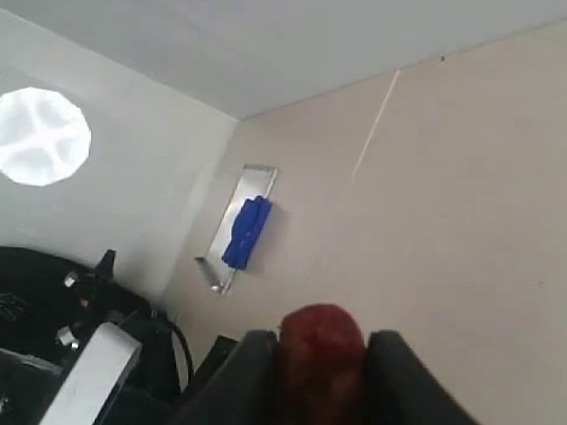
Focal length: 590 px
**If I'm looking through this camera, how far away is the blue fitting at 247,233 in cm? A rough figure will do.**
Approximately 124 cm.

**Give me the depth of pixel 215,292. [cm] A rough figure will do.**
Approximately 138 cm.

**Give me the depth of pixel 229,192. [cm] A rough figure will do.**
Approximately 170 cm.

